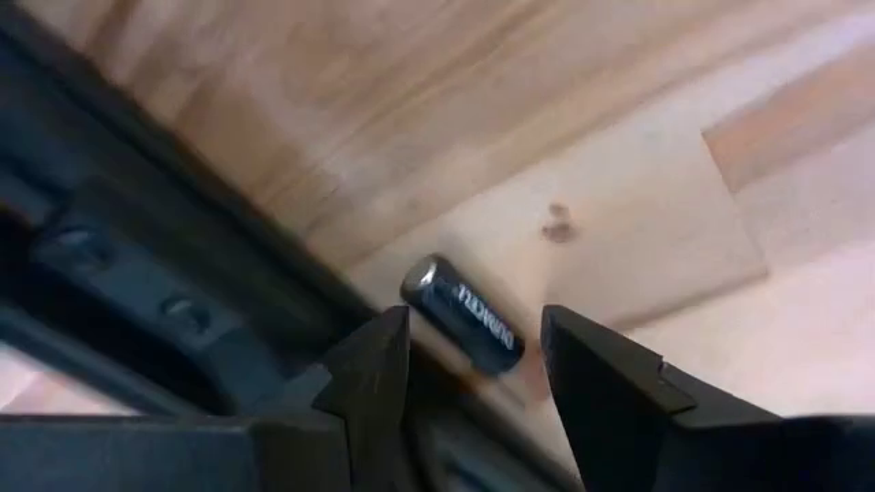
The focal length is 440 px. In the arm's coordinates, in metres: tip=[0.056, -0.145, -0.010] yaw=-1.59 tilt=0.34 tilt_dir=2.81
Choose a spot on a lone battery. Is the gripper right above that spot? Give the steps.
Lone battery: pixel (462, 315)
Going straight down, the gripper lands at: (481, 318)
Offset right in the image ≈ -0.005 m
Offset up in the image ≈ 0.002 m
Image right, in the arm's axes = (cos(yaw), sin(yaw)) = (cos(-1.59), sin(-1.59)) = (-0.019, -1.000)
Image up, in the arm's axes = (-sin(yaw), cos(yaw)) = (1.000, -0.019)
Move = offset right × image right + offset up × image up = -0.005 × (-0.019, -1.000) + 0.002 × (1.000, -0.019) = (0.002, 0.005) m
Target = tip + move = (0.056, -0.145) + (0.002, 0.005) = (0.058, -0.140) m
Distance to move = √(0.002² + 0.005²) = 0.005 m
Lined up (within 0.02 m)? 0.005 < 0.02, so yes
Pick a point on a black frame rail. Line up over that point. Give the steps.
Black frame rail: pixel (151, 260)
Going straight down, the gripper lands at: (481, 318)
Offset right in the image ≈ -0.071 m
Offset up in the image ≈ 0.023 m
Image right, in the arm's axes = (cos(yaw), sin(yaw)) = (cos(-1.59), sin(-1.59)) = (-0.019, -1.000)
Image up, in the arm's axes = (-sin(yaw), cos(yaw)) = (1.000, -0.019)
Move = offset right × image right + offset up × image up = -0.071 × (-0.019, -1.000) + 0.023 × (1.000, -0.019) = (0.024, 0.071) m
Target = tip + move = (0.056, -0.145) + (0.024, 0.071) = (0.080, -0.074) m
Distance to move = √(0.024² + 0.071²) = 0.075 m
Lined up before the move (within 0.02 m)? 0.075 ≥ 0.02, so no
